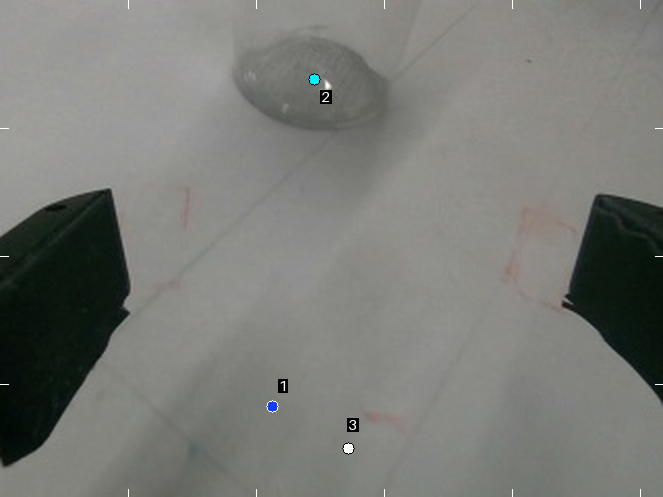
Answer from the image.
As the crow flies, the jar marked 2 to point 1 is 14.0 cm.
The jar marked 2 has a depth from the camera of 20.1 cm.
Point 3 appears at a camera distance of 13.4 cm.
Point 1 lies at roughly 13.6 cm from the camera.
